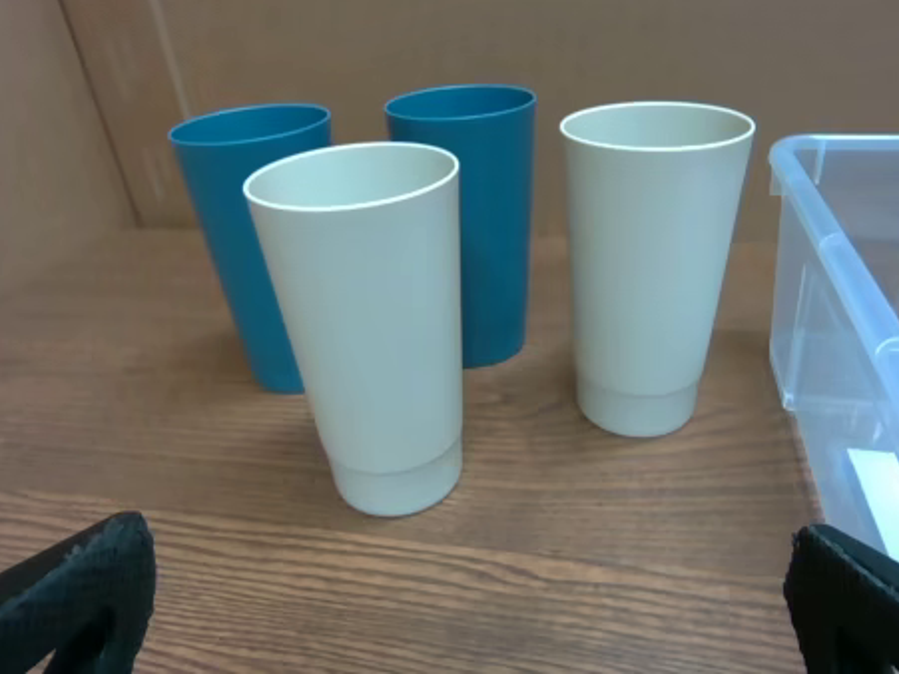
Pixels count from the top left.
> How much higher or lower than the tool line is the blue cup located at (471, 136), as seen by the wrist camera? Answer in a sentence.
Jog 0.6 cm up.
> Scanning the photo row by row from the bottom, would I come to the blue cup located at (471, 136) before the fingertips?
No.
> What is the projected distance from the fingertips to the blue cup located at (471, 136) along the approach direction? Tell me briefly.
Roughly 28.6 cm ahead of the tips.
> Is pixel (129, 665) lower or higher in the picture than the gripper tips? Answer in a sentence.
In the picture, pixel (129, 665) appears lower than the gripper tips.
